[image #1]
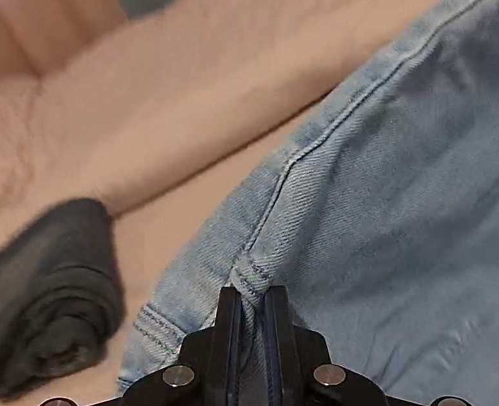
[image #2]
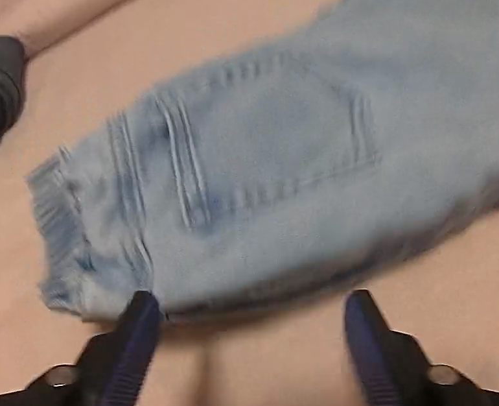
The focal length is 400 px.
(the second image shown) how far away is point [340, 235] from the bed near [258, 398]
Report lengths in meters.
0.065 m
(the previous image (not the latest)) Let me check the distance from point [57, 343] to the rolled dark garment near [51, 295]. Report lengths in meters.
0.042 m
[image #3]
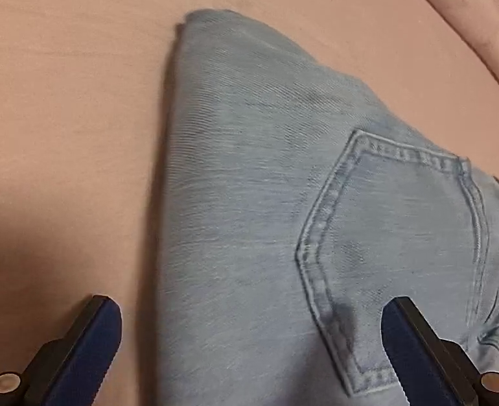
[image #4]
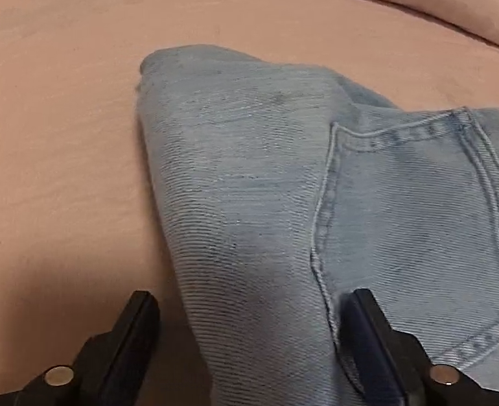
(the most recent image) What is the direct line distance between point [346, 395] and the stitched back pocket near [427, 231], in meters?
0.060 m
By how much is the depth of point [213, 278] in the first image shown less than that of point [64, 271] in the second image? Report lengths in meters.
0.044 m
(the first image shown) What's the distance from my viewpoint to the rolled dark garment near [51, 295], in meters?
0.310 m
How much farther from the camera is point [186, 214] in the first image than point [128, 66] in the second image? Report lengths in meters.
0.088 m
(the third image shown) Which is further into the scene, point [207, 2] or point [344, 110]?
Point [207, 2]
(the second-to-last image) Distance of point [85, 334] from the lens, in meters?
0.087 m
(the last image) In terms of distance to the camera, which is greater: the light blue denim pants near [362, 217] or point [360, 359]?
The light blue denim pants near [362, 217]
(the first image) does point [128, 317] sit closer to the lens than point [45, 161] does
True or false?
True
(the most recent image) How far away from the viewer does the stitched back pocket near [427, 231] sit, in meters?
0.122 m
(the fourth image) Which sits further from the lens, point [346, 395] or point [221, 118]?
Point [221, 118]
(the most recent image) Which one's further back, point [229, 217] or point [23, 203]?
Point [23, 203]
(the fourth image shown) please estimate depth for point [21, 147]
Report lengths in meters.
0.134 m
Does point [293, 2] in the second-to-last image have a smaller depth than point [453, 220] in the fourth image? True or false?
False
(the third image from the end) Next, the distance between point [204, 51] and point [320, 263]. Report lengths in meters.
0.226 m
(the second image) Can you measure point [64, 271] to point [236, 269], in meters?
0.077 m
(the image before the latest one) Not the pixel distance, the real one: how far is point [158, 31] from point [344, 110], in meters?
0.086 m
